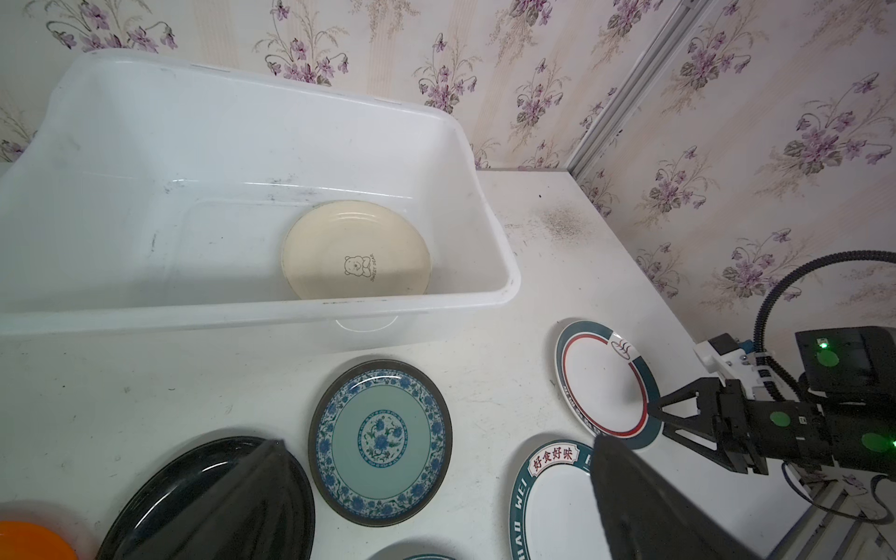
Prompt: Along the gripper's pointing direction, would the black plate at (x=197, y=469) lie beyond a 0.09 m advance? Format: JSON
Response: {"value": true}

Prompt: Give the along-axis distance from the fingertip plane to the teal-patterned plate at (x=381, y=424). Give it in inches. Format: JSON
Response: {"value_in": 7.0}

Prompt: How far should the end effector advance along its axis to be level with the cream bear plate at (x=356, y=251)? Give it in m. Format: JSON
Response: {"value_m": 0.346}

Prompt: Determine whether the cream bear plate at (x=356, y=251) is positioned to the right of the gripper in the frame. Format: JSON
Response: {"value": false}

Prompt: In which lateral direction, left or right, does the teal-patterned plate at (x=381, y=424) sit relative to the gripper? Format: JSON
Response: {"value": "left"}

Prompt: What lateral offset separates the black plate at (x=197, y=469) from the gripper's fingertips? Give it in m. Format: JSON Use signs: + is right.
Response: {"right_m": -0.214}

